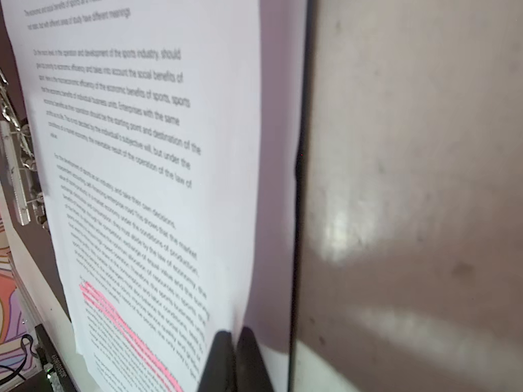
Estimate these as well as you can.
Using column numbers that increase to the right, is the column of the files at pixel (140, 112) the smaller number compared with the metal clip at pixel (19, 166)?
no
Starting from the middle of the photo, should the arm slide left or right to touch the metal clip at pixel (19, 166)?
left
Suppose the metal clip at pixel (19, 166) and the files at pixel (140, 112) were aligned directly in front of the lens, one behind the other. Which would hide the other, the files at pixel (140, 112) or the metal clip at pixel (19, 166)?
the files
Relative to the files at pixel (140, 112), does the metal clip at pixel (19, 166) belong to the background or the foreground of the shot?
the background
